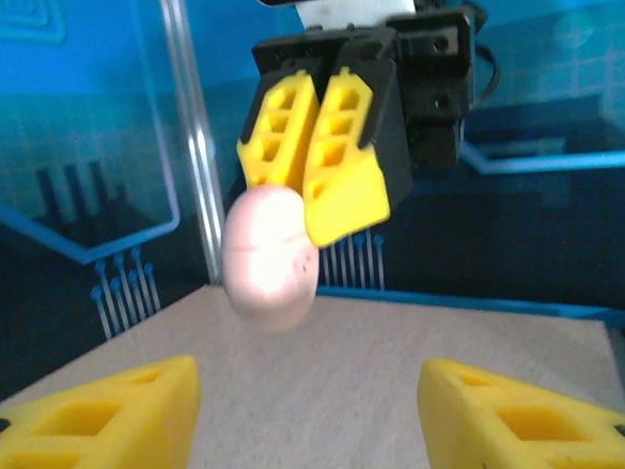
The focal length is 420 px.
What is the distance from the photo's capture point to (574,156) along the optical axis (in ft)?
1.87

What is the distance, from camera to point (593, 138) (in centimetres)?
55.5

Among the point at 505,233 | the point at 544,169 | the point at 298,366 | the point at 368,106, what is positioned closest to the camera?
the point at 368,106

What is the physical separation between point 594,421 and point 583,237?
2.069 feet

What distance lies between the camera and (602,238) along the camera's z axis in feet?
1.91

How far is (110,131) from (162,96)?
0.475ft

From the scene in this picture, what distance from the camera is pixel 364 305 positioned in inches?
27.58

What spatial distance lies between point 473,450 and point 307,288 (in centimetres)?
8.3

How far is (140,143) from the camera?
752 millimetres

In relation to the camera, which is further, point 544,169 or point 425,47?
point 544,169

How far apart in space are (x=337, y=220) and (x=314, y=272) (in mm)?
20

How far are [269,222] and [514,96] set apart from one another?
1.887 ft

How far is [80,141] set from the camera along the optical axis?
653 mm

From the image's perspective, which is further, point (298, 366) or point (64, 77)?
point (64, 77)

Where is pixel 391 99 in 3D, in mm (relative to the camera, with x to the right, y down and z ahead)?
(29, -49, 151)

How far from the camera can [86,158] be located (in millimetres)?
660

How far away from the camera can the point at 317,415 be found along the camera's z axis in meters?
0.45

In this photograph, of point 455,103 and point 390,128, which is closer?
point 390,128

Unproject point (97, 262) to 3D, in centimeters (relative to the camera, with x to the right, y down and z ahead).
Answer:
(-35.6, 4.6, 67.8)

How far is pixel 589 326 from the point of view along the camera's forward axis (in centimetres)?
54.8

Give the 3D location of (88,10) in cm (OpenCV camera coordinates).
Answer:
(-36.8, -36.8, 65.9)

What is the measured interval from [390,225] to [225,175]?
35.9 centimetres

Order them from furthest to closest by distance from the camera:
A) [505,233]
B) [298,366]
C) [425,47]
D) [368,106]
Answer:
[505,233]
[298,366]
[425,47]
[368,106]
